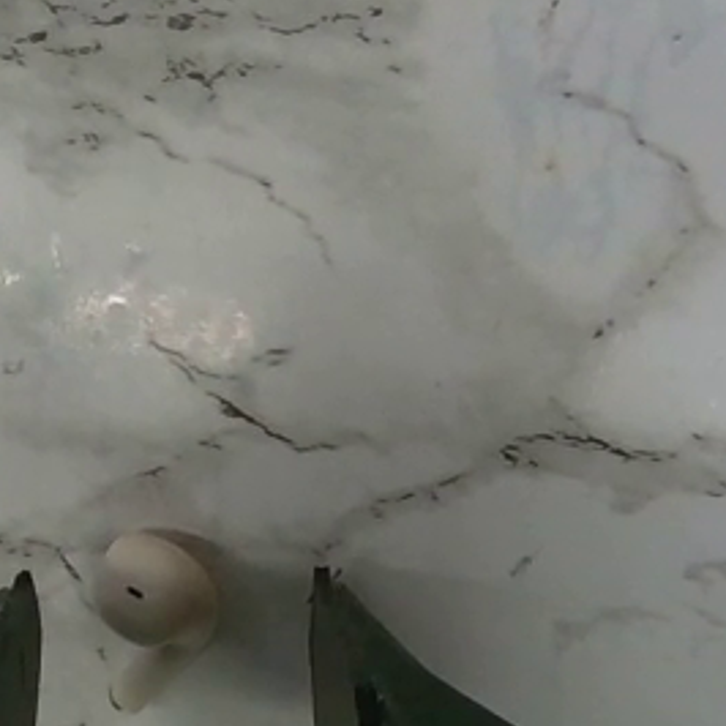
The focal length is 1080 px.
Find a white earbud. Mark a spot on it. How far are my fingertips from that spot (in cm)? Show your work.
Where the fingertips would meet: at (173, 617), depth ~ 14.9 cm
White earbud: at (159, 599), depth ~ 14.7 cm
Ahead = object depth - fingertip depth = 14.7 - 14.9 = -0.2 cm
Right of the fingertips ~ -0.2 cm
Down from the fingertips ~ -0.3 cm
Straight-line distance = sqrt(ahead**2 + right**2 + down**2) = sqrt((-0.2)**2 + (-0.2)**2 + (-0.3)**2) = 0.4 cm
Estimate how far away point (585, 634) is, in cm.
14.2
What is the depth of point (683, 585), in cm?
13.5
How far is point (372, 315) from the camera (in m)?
0.135
